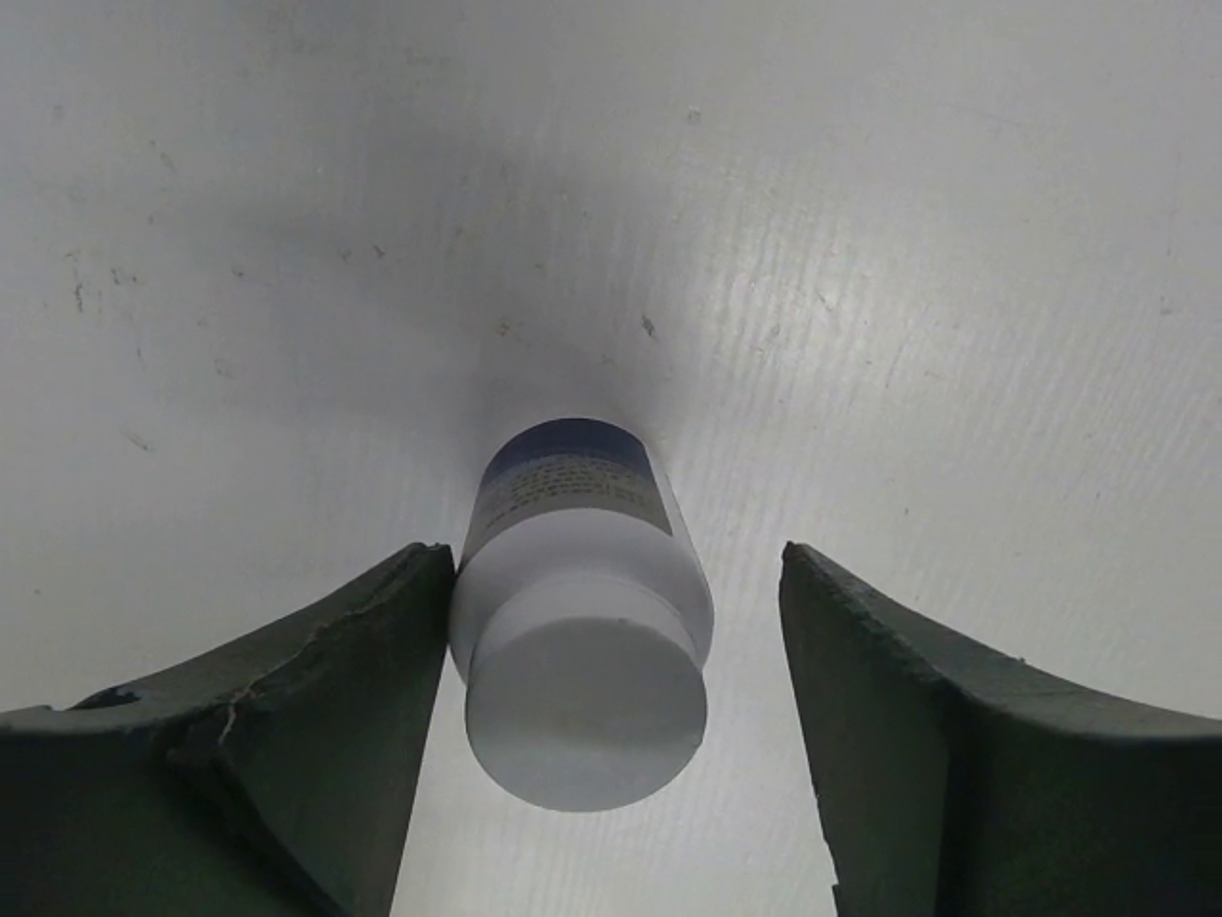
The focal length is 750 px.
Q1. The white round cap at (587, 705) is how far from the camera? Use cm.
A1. The white round cap at (587, 705) is at a depth of 11.5 cm.

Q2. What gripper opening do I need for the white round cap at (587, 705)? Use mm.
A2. The breadth of the white round cap at (587, 705) is about 36 mm.

